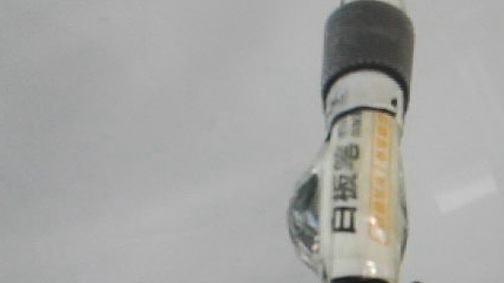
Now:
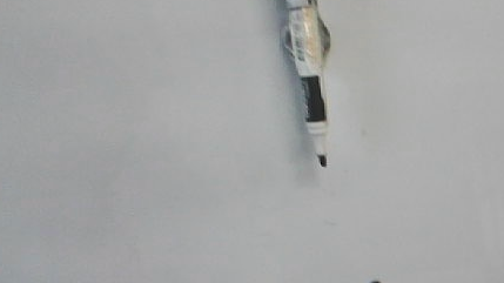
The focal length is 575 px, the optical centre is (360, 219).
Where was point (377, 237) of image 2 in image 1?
out of view
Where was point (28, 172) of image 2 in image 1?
out of view
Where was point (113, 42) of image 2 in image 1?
out of view
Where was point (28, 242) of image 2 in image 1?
out of view
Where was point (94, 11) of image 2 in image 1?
out of view
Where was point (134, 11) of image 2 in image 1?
out of view
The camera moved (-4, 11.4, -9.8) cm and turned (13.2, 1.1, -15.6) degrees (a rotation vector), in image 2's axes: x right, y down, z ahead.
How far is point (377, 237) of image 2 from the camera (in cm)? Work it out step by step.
Match in image 1: out of view, so can't triangulate
Depth: about 42.4 cm
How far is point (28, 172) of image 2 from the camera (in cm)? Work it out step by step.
Match in image 1: out of view, so can't triangulate
Depth: about 38.4 cm
